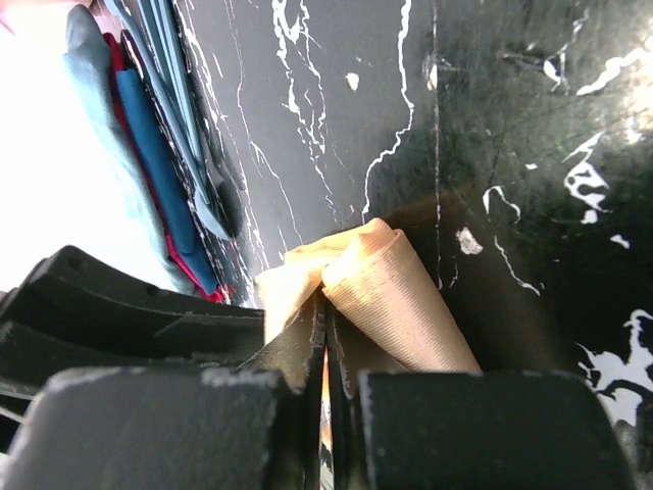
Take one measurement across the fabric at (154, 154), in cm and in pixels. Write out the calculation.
True span ≈ 24.3 cm
Endpoints: (123, 72), (209, 294)
Apparent span = √((209 − 123)² + (294 − 72)²) = 238 px
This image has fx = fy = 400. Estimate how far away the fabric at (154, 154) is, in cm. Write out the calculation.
Depth = focal length × true span / apparent span = 400 × 24.3 / 238 = 40.8 cm
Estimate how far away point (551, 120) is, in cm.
6.2
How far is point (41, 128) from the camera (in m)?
0.553
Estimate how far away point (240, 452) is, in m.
0.034
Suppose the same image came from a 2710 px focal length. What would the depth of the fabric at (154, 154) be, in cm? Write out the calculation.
Depth = focal length × true span / apparent span = 2710 × 24.3 / 238 = 276.7 cm
